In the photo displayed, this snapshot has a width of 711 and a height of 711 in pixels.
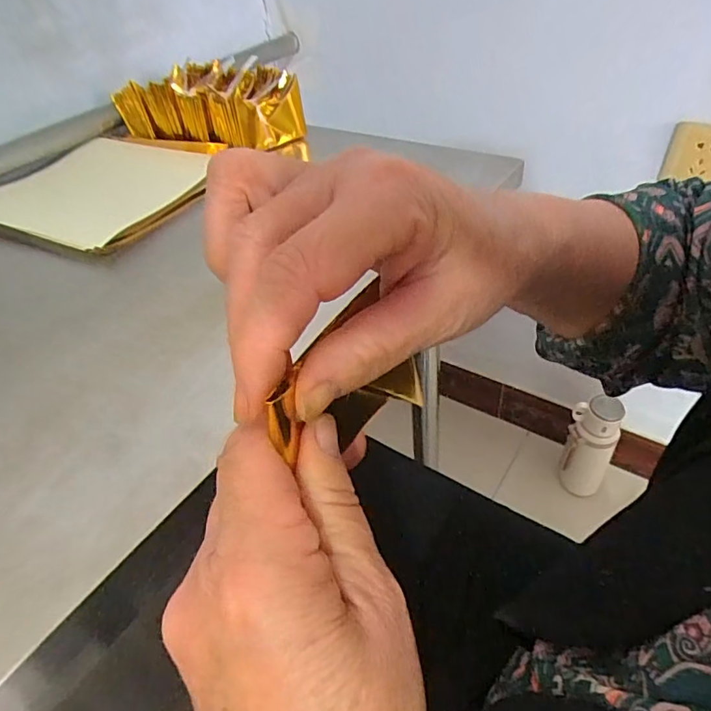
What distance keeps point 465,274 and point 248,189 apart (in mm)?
79

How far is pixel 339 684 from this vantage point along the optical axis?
125 mm

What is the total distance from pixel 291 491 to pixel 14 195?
0.683 meters

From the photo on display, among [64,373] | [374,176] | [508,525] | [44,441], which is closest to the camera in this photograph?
[374,176]

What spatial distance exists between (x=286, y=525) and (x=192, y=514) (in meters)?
0.194

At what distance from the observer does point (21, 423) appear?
37.0 cm

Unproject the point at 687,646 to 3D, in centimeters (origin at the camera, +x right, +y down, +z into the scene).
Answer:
(11.5, 10.0, 17.6)

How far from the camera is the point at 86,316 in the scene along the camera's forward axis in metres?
0.453

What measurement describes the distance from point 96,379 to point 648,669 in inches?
14.94

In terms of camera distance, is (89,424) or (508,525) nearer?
(89,424)

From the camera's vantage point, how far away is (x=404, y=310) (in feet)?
0.556

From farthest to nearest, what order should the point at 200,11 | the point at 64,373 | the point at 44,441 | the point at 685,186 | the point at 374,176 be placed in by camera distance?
1. the point at 200,11
2. the point at 64,373
3. the point at 44,441
4. the point at 685,186
5. the point at 374,176

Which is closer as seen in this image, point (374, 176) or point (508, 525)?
point (374, 176)

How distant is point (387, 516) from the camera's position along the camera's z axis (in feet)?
1.494

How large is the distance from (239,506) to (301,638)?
1.46 inches

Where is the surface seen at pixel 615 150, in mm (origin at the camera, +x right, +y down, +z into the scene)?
(376, -295, 741)

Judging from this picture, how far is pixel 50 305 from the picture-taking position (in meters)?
0.478

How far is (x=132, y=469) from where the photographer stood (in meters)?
0.328

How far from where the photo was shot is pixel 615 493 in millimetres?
1059

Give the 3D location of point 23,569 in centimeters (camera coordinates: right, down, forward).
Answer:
(-18.4, 11.9, 28.7)

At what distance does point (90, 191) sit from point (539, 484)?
0.999 m

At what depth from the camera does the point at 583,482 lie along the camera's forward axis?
1059 mm

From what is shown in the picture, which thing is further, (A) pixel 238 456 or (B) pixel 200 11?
(B) pixel 200 11
